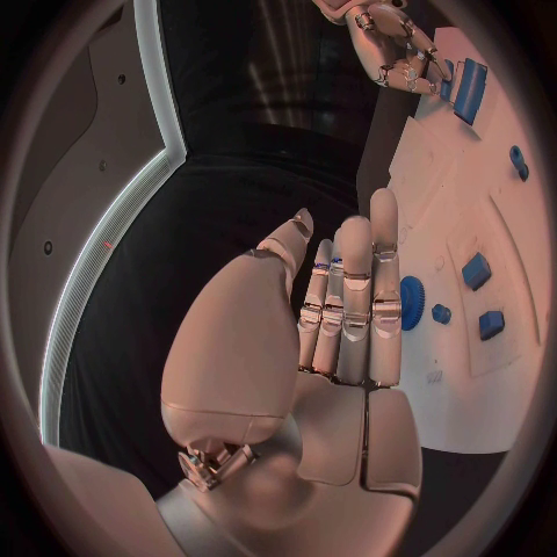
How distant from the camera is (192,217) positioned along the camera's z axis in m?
0.976

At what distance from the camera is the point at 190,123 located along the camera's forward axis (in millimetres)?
1094

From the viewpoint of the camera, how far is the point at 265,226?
0.908m

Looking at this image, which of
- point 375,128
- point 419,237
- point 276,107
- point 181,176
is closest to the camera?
point 419,237

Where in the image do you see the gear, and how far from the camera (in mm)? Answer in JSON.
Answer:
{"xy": [411, 304], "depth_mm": 159}

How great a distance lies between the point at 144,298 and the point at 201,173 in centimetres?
95.4

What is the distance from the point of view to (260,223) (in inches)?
36.25

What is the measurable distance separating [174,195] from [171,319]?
0.899 meters

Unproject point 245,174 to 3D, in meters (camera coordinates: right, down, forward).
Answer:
(-0.275, -0.657, 1.117)

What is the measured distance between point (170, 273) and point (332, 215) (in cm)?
103.8

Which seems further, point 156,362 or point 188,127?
point 188,127

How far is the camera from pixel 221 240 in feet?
2.900

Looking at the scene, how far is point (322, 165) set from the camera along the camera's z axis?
1.105 m

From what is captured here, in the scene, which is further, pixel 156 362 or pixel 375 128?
pixel 156 362

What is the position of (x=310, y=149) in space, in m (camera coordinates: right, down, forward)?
(0.225, -0.797, 1.040)

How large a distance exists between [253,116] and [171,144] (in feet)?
3.132

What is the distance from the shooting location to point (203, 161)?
125.7 centimetres

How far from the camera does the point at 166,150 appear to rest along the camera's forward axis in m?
1.200
